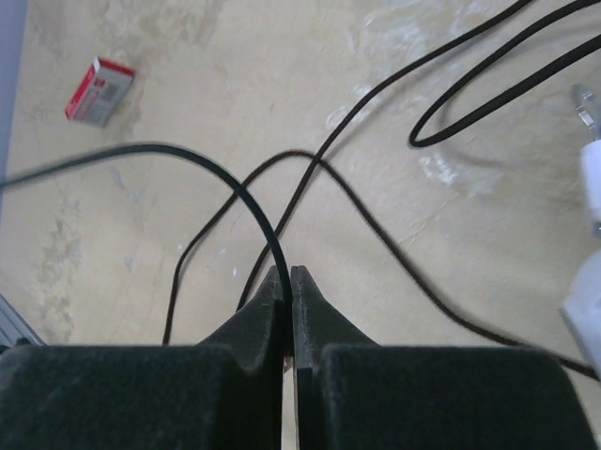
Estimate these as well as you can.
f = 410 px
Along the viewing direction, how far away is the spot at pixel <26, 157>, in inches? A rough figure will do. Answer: 22
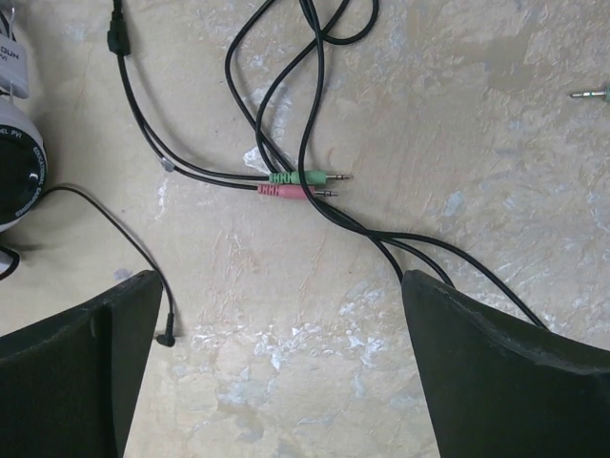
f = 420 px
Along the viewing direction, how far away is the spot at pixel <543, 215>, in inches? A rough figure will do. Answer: 9
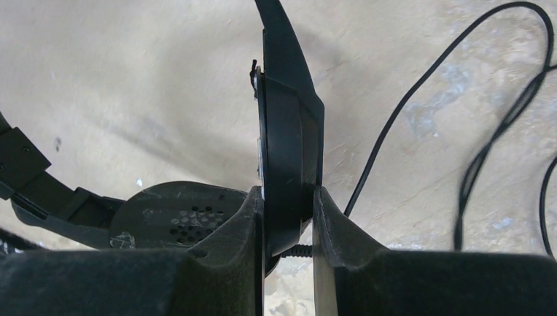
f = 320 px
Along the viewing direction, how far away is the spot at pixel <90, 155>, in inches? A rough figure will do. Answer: 10
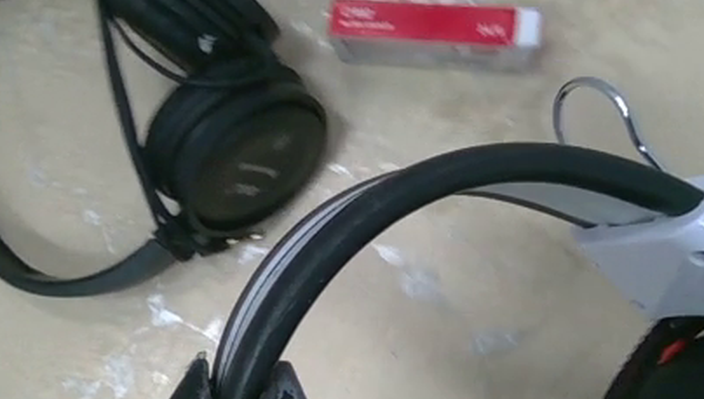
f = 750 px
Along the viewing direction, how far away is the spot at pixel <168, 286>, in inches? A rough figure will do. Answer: 13
